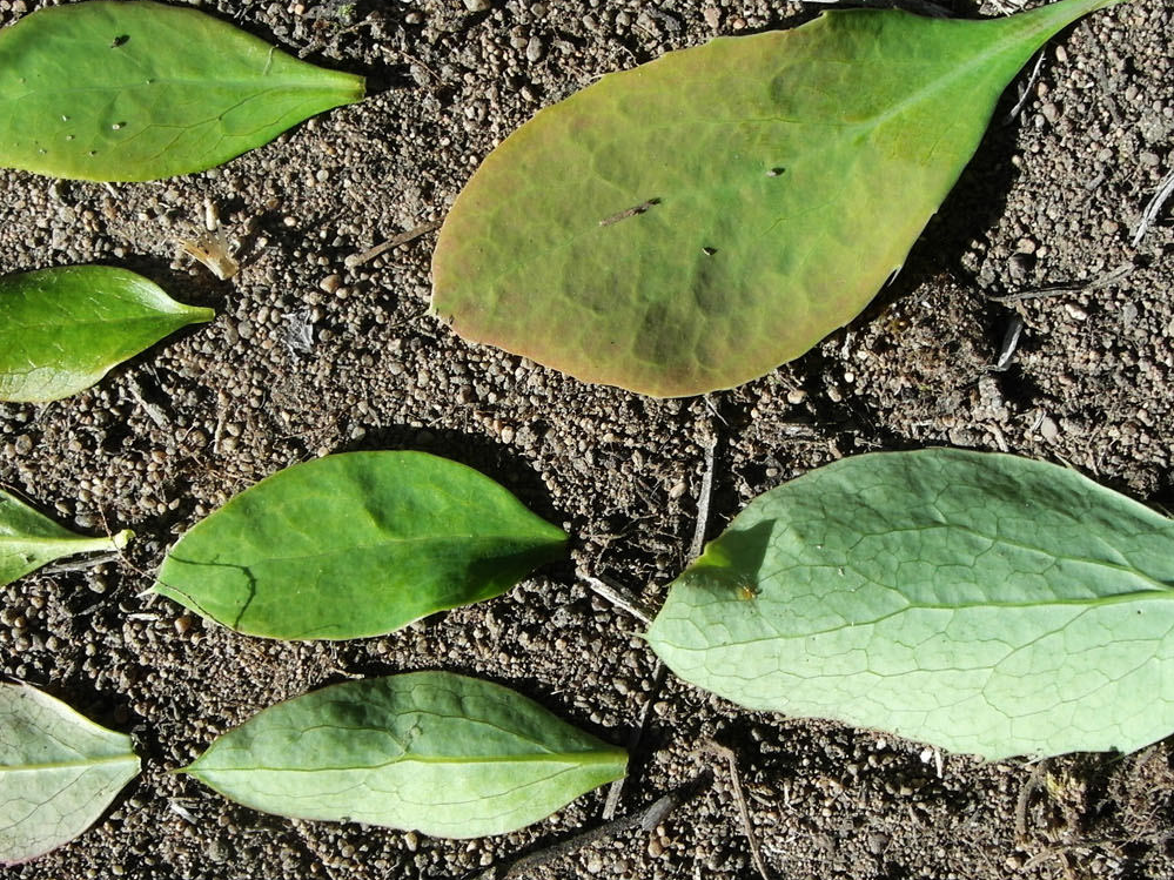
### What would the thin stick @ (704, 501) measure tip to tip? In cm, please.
1.2cm

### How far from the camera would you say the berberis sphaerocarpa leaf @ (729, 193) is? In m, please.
0.114m

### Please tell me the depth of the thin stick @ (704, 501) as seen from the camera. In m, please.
0.122m

